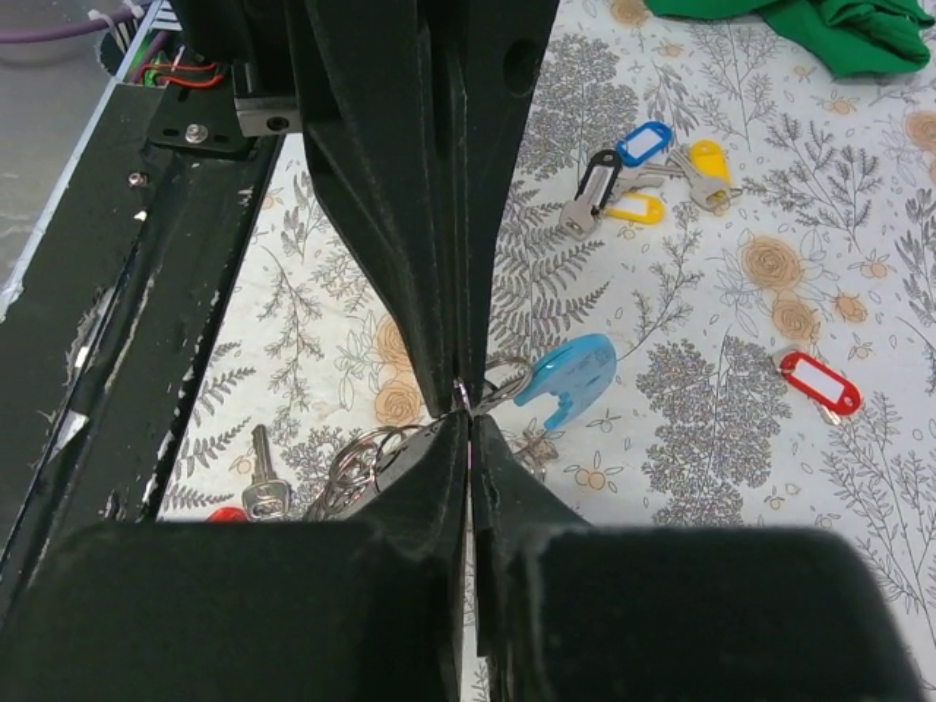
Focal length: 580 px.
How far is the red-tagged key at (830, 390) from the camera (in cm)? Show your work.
Actual size ≈ 5.0 cm
Edge pixels: (783, 358), (857, 408)
Size in pixels = √((857 - 783)² + (408 - 358)²) = 89 px
Depth = focal length × actual size / size in pixels = 580 × 5.0 / 89 = 32.6 cm
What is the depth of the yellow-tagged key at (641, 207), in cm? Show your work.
Actual size ≈ 3.2 cm
Edge pixels: (616, 203), (663, 212)
Size in pixels = √((663 - 616)² + (212 - 203)²) = 48 px
Depth = focal length × actual size / size in pixels = 580 × 3.2 / 48 = 38.7 cm
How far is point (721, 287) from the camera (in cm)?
36.0
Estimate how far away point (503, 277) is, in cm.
35.8
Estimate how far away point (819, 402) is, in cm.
33.1
